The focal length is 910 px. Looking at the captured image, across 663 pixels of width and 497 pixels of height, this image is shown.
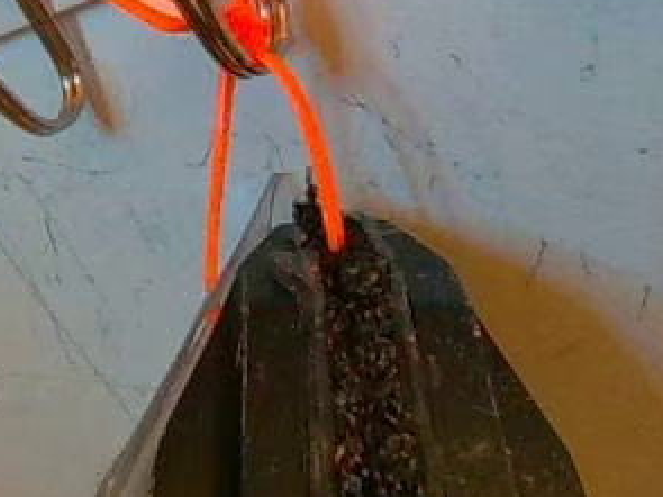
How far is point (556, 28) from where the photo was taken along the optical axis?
0.10 metres

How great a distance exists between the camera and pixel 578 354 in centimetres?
12.1

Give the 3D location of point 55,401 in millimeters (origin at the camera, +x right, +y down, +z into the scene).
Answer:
(-57, 32, 190)

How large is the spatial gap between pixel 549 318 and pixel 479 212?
1.6 cm

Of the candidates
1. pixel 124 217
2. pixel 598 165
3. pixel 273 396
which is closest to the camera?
pixel 273 396

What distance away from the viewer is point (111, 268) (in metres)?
0.16

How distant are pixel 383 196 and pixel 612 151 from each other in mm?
30

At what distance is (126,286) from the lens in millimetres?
162

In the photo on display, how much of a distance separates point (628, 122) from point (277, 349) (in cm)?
5.0

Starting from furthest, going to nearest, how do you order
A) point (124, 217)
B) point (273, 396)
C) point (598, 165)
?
point (124, 217) → point (598, 165) → point (273, 396)

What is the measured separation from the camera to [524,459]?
77mm

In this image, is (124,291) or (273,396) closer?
(273,396)

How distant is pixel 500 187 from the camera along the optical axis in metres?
0.12

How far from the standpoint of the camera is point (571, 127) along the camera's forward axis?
107 millimetres

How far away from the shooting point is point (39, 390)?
0.626 feet

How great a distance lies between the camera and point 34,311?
0.18 metres

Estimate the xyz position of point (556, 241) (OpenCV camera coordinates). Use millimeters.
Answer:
(27, -1, 115)

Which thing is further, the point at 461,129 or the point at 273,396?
the point at 461,129

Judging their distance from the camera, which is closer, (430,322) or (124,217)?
(430,322)

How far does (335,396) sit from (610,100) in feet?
0.16

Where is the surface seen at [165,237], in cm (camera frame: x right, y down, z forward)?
(-2.7, -0.2, 15.1)

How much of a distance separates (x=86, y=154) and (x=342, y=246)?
7.1 cm
